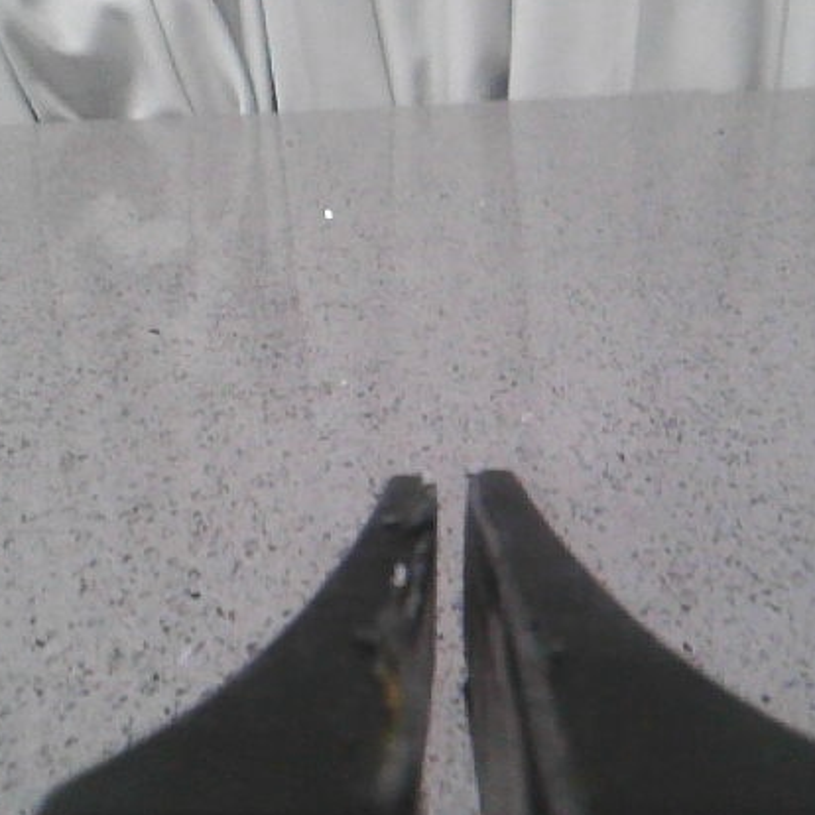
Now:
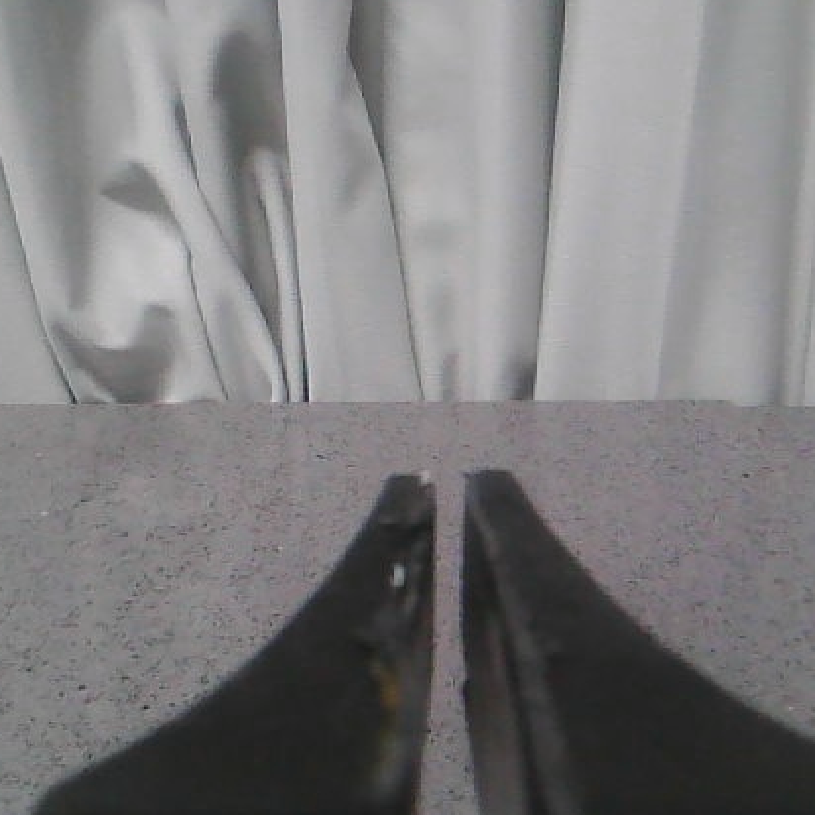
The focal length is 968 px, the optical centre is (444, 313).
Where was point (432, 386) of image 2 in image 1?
[402, 89]
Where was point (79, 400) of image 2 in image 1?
[42, 118]
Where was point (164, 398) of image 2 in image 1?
[128, 113]
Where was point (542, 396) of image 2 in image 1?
[516, 94]
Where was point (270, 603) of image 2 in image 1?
[244, 229]
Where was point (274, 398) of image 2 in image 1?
[242, 109]
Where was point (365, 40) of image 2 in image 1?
out of view
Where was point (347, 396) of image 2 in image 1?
[316, 103]
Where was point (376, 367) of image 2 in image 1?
[345, 70]
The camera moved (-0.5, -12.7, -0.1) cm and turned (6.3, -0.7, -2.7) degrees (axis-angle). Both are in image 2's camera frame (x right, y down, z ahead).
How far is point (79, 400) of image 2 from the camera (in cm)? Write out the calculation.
Same point in image 1: (42, 118)
Lens distortion: small
Without the rotation = (42, 118) rotated by (-6.3, 0.7, 2.7) degrees = (69, 210)
Disparity in y = 210 − 400 = -190 px
Pixels from centre = 210 − 313 = -103 px
Depth = (focal length × move down − pixels from centre × move ahead) ÷ disparity = (968 × (-12.7) − (-103) × (-0.1)) ÷ (-190) = (-12293.6 − 10.3) ÷ (-190) = -12303.9 ÷ (-190) = 64.8 cm
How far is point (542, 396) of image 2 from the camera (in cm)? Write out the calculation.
Same point in image 1: (516, 94)
Lens distortion: small
Without the rotation = (516, 94) rotated by (-6.3, 0.7, 2.7) degrees = (534, 207)
Disparity in y = 207 − 396 = -189 px
Pixels from centre = 207 − 313 = -106 px
Depth = (focal length × move down − pixels from centre × move ahead) ÷ disparity = (968 × (-12.7) − (-106) × (-0.1)) ÷ (-189) = (-12293.6 − 10.6) ÷ (-189) = -12304.2 ÷ (-189) = 65.1 cm
